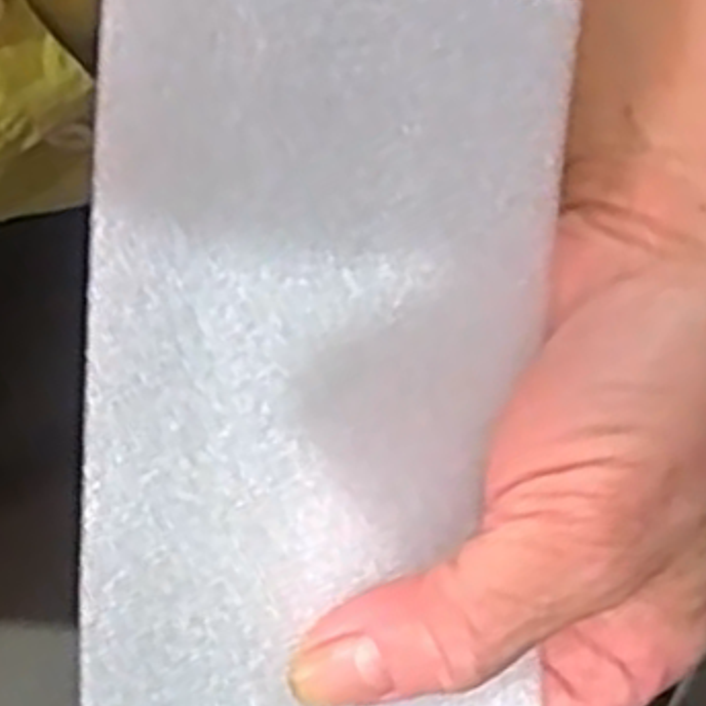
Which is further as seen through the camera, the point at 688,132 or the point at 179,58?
the point at 688,132

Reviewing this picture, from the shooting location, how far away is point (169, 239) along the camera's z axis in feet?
0.665

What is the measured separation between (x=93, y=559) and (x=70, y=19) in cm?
11.9

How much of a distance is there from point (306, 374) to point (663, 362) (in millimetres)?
57

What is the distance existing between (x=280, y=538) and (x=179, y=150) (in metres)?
0.063

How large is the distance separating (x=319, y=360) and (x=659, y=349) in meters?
0.055

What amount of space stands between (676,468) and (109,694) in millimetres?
96

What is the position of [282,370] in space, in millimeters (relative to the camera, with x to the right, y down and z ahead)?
(-11, 3, 213)

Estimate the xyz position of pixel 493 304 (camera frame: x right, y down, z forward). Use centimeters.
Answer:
(2.4, -0.8, 22.6)

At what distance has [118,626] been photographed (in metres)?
0.207

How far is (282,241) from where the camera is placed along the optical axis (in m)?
0.210

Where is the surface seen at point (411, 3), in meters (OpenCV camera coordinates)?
(0.009, -0.054, 0.211)

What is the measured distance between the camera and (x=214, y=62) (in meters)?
0.201

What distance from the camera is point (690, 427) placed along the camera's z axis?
208 millimetres

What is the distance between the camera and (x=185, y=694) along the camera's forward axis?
21.2 cm

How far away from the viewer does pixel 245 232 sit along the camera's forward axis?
207 millimetres

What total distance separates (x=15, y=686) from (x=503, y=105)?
444mm

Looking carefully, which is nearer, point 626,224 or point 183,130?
point 183,130

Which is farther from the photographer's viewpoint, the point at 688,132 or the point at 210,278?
the point at 688,132

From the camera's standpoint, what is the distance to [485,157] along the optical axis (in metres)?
0.222

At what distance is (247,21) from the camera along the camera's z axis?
0.201 m
